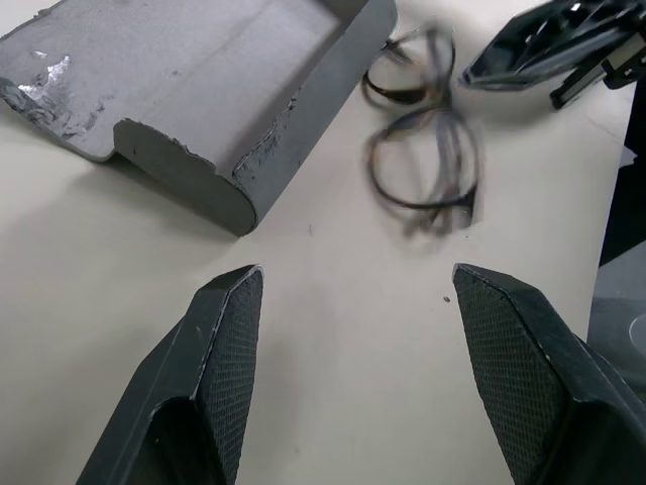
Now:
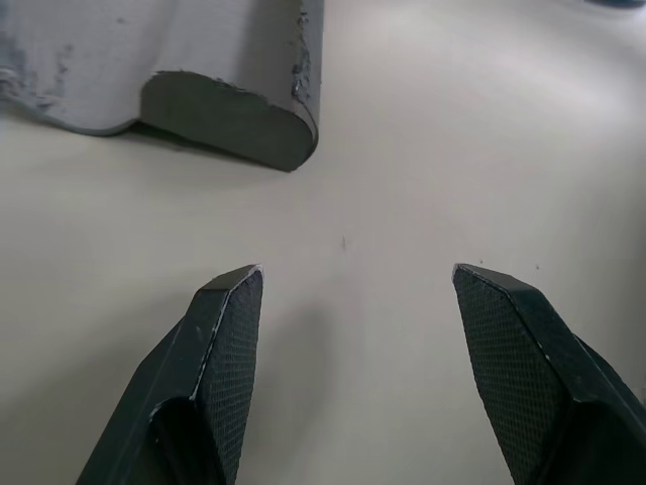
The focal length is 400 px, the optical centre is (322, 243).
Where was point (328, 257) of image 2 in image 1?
[298, 243]
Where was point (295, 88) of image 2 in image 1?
moved
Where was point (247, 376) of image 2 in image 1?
on the gripper
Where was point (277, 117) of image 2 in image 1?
moved
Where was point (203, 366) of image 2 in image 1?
on the gripper
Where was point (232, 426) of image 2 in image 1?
on the gripper
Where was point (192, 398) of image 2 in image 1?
on the gripper
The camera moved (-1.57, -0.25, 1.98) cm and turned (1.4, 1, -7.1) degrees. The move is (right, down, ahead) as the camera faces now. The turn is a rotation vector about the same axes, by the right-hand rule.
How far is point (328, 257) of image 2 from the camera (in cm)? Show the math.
Match in image 1: (298, 243)
Lens distortion: small
Corrected for the turn = (298, 243) rotated by (-1.4, -1, 7.1) degrees = (291, 249)
Disparity in x = 291 - 328 = -37 px
Pixels from centre = 291 - 322 = -31 px
Depth = (focal length × move right - pixels from centre × move ahead) / disparity = (400 × (-1.57) - (-31) × 1.98) / (-37) = (-628 - (-61.38)) / (-37) = -566.62 / (-37) = 15.3 cm
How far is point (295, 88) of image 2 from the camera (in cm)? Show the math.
Match in image 1: it moved, so can't triangulate
Depth by eye ≈ 13.1 cm
